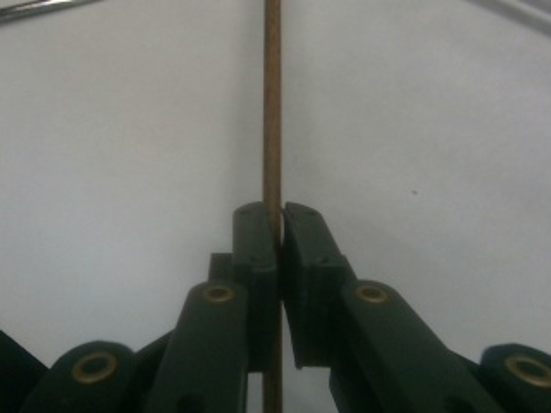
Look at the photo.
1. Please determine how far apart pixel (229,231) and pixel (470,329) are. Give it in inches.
3.4 in
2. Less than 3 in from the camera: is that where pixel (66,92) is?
nope
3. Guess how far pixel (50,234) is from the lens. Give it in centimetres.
12.8 cm
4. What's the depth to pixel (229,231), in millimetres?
134 mm
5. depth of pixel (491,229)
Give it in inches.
5.5 in
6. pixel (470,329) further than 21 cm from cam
nope
